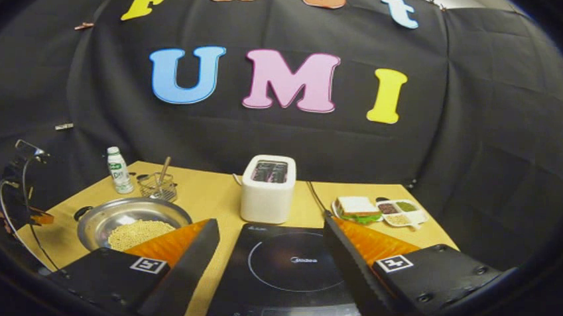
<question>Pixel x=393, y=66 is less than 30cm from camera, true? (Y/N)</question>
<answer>N</answer>
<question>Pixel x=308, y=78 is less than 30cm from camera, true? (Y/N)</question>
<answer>N</answer>
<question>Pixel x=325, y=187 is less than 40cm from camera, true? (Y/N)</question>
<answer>N</answer>
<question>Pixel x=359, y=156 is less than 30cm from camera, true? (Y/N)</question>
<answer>N</answer>
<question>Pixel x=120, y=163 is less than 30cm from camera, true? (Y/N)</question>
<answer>N</answer>
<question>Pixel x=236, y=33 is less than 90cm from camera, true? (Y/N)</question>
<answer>Y</answer>
